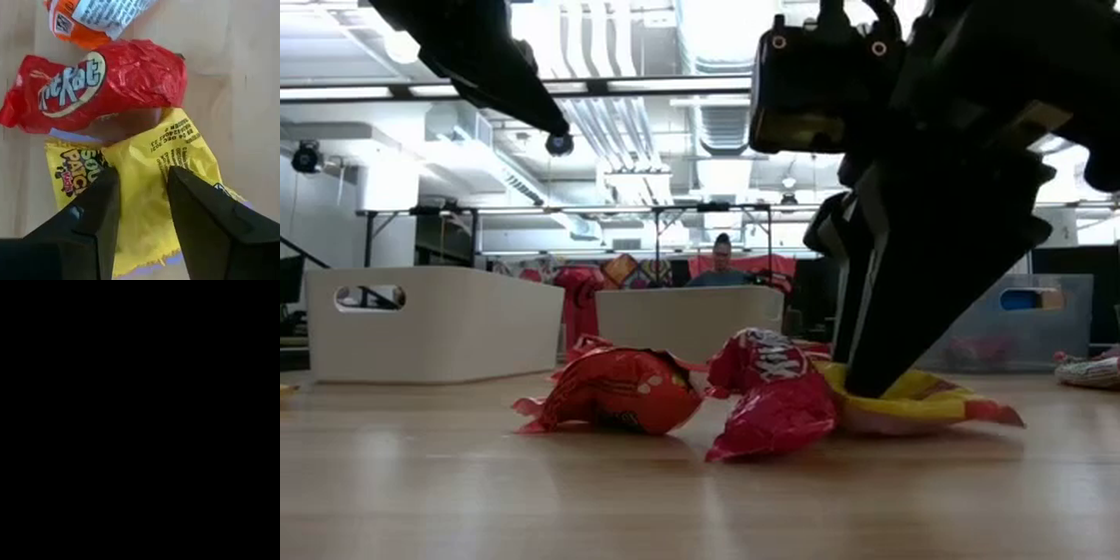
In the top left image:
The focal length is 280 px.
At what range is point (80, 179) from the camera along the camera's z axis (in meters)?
0.101

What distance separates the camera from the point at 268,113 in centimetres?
12.1

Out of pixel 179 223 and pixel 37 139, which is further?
pixel 37 139

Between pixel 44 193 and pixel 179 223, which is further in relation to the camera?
pixel 44 193

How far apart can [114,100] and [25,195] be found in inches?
2.50

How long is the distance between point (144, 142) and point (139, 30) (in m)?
0.055

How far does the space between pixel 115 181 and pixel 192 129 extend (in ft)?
0.118

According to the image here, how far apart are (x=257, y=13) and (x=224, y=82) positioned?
3.4 centimetres

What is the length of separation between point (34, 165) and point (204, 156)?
0.235 ft

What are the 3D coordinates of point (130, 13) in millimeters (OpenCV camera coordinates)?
(-4, -48, 105)

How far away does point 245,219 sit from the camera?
0.228ft

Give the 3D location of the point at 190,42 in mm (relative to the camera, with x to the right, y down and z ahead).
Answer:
(22, -43, 122)

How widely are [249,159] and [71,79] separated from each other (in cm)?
8.0

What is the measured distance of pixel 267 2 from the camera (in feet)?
0.403

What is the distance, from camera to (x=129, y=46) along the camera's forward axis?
9.1cm

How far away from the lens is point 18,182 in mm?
119

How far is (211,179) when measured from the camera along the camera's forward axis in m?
0.110

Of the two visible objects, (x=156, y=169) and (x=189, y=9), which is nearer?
(x=156, y=169)

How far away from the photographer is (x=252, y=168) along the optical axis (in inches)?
4.72

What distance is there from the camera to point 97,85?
0.085 m

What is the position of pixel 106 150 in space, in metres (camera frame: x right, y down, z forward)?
(-0.012, 0.004, 0.097)
